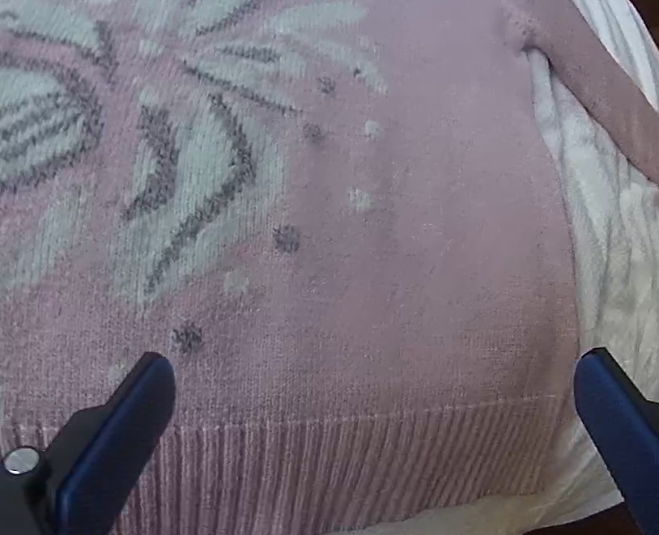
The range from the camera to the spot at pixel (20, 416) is 14.9 cm.
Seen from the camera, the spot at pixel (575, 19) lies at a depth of 45.0 cm.
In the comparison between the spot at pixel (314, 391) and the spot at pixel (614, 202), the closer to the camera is the spot at pixel (314, 391).
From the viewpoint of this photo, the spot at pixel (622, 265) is 38.8 cm away.
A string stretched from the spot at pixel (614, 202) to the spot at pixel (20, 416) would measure 46.2 cm.
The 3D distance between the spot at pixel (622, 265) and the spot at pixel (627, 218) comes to 6.5 cm.
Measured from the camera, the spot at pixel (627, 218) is 42.2 cm away.
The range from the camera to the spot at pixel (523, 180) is 30.5 cm.
